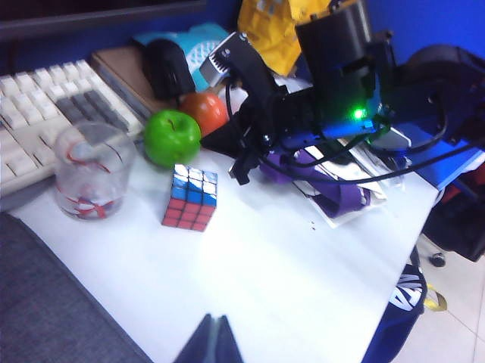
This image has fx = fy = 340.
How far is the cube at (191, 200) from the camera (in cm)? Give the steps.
Real size ≈ 7.7 cm
Opposite edges: (185, 228), (199, 169)
Size in the image = sqrt((199 - 185)^2 + (228 - 169)^2) = 61 px
Depth = focal length * real size / size in the image = 340 * 7.7 / 61 = 42.9 cm
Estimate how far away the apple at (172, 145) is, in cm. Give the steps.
Real size ≈ 8.0 cm
Opposite edges: (172, 110), (172, 167)
Size in the image = 167 - 110 = 57 px
Depth = focal length * real size / size in the image = 340 * 8.0 / 57 = 47.7 cm
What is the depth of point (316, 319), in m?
0.436
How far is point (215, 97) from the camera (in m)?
0.535
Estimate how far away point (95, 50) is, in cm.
55.7
